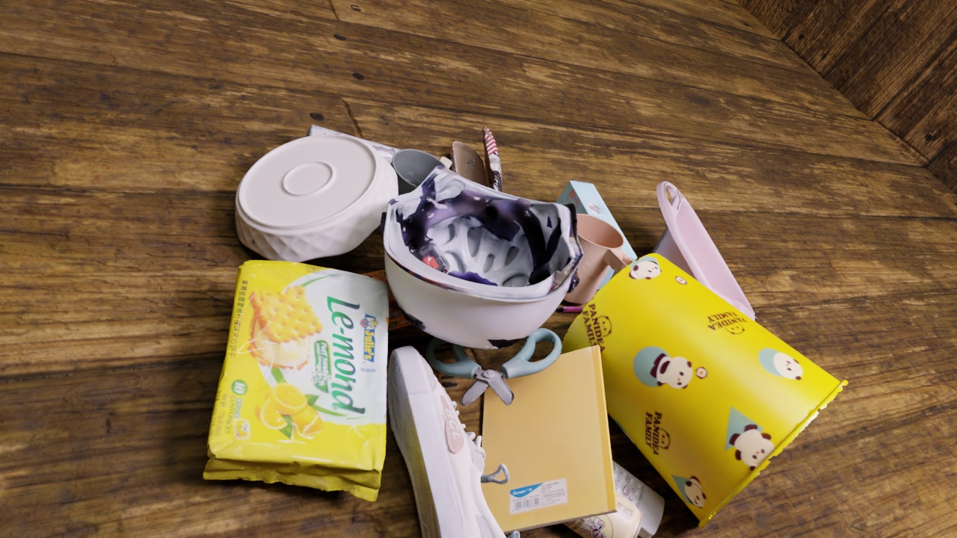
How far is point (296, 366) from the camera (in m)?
0.64
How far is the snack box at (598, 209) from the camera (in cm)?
107.7
